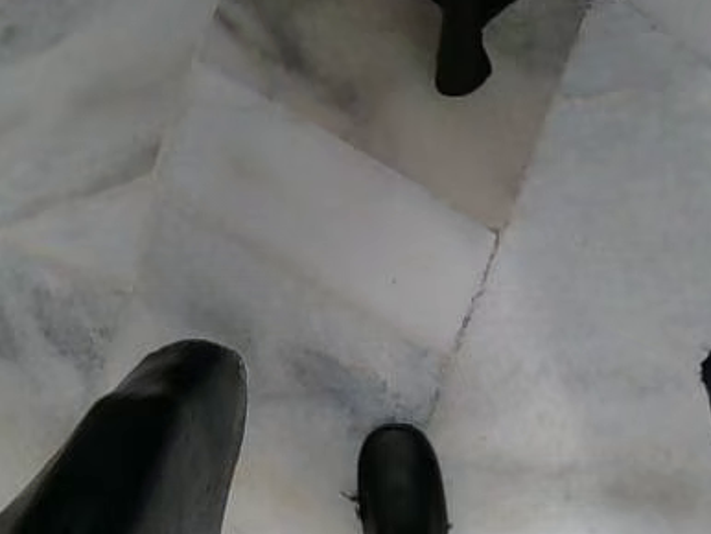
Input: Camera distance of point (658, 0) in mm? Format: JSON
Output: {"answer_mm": 645}
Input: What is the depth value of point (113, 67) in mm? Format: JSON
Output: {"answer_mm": 691}
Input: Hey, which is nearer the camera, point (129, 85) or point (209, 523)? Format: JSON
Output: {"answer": "point (209, 523)"}
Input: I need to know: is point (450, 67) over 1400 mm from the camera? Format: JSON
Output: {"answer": false}
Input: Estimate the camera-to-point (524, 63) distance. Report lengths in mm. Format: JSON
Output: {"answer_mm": 650}
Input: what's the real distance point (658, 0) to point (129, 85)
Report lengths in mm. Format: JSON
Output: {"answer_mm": 475}
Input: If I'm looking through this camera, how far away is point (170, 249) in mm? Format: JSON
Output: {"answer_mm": 670}
